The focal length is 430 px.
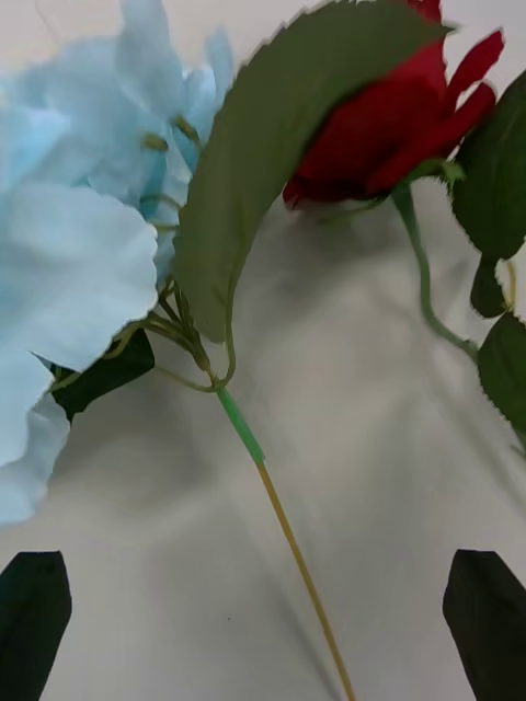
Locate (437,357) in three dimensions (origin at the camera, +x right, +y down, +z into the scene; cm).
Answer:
(8.6, 0.3, 20.9)

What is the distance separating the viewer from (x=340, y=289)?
20.0 cm

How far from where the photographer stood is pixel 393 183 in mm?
160

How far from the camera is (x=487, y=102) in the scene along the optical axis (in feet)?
0.475

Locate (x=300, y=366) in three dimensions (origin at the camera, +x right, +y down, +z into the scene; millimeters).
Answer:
(18, 7, 191)

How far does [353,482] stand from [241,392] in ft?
0.212

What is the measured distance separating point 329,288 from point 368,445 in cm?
7.4

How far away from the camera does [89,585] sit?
0.162 m

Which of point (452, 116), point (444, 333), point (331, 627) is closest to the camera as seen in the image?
point (452, 116)

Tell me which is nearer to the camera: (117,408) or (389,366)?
(117,408)

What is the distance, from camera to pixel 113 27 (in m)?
0.187

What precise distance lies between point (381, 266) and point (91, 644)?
0.200 metres

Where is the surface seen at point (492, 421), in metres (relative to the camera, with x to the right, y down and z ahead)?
(0.115, 0.035, 0.212)

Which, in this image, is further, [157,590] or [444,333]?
[444,333]

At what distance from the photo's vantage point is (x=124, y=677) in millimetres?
161

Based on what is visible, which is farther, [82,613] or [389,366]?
[389,366]

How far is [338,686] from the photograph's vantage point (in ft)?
0.591

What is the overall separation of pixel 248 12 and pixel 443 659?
316 millimetres

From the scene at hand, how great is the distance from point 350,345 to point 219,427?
7.0cm

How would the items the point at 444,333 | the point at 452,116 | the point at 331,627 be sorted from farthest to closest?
the point at 444,333 > the point at 331,627 > the point at 452,116

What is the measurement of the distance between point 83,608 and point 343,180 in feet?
0.632

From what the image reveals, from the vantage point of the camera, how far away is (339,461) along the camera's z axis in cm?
19.1

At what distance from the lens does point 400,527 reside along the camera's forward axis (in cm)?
19.5
